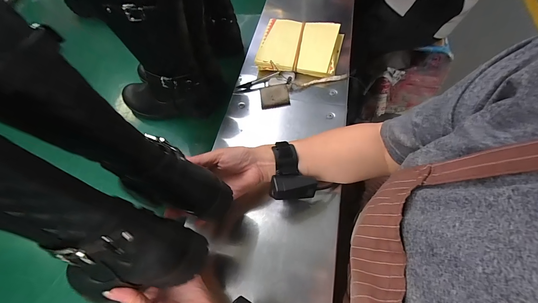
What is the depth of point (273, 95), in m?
0.522
